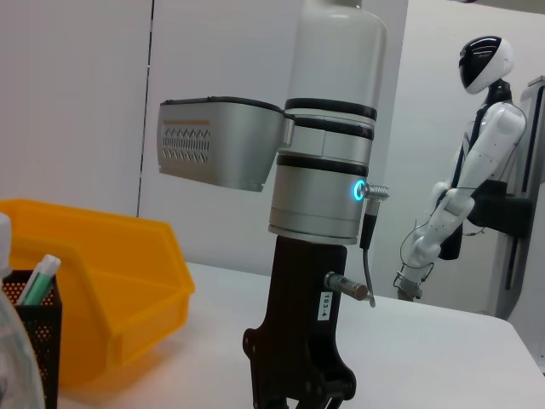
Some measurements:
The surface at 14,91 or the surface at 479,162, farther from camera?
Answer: surface at 479,162
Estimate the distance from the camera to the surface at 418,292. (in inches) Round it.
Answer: 74
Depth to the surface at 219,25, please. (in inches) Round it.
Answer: 33
